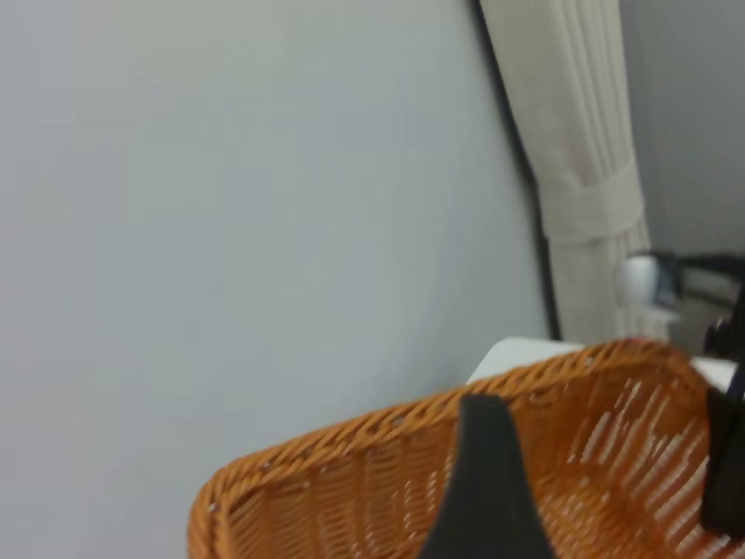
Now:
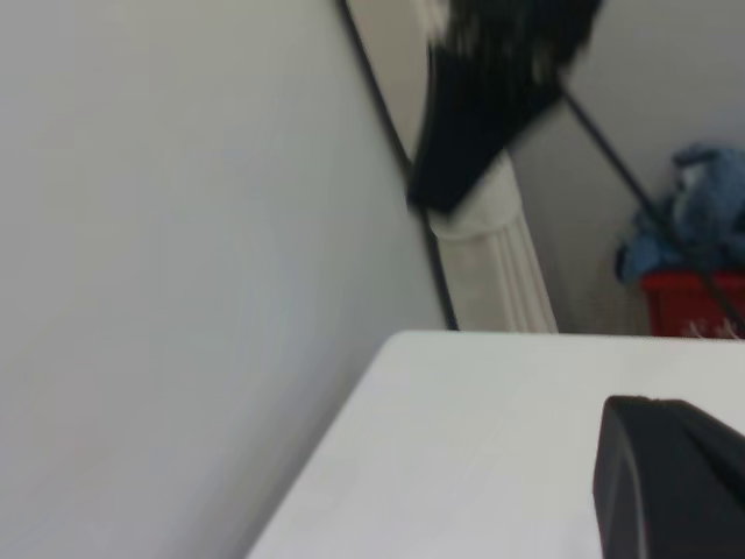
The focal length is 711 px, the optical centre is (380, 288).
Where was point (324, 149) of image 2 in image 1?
[443, 141]
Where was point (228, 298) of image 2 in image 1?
[340, 288]
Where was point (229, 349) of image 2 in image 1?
[337, 340]
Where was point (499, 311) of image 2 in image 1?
[610, 321]
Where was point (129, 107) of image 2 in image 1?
[261, 89]
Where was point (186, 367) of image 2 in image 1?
[296, 354]
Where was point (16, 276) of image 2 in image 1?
[144, 252]
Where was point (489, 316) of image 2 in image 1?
[598, 325]
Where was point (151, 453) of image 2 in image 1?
[257, 438]
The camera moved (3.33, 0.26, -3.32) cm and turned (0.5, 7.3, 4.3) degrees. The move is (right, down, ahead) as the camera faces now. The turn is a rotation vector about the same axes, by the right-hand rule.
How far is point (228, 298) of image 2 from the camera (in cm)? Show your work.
In image 1: (340, 288)
Lens distortion: small
Corrected for the turn = (340, 288) rotated by (-0.5, -7.3, -4.3) degrees = (248, 301)
Parallax in x = 248 - 228 = 20 px
Pixels from centre = 248 - 380 = -132 px
Depth = (focal length × move right - pixels from centre × move ahead) / parallax = (711 × 3.33 - (-132) × (-3.32)) / 20 = (2367.63 - 438.24) / 20 = 1929.39 / 20 = 96.5 cm
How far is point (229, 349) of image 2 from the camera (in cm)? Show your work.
In image 1: (337, 340)
Lens distortion: small
Corrected for the turn = (337, 340) rotated by (-0.5, -7.3, -4.3) degrees = (249, 354)
Parallax in x = 249 - 229 = 20 px
Pixels from centre = 249 - 380 = -131 px
Depth = (focal length × move right - pixels from centre × move ahead) / parallax = (711 × 3.33 - (-131) × (-3.32)) / 20 = (2367.63 - 434.92) / 20 = 1932.71 / 20 = 96.6 cm
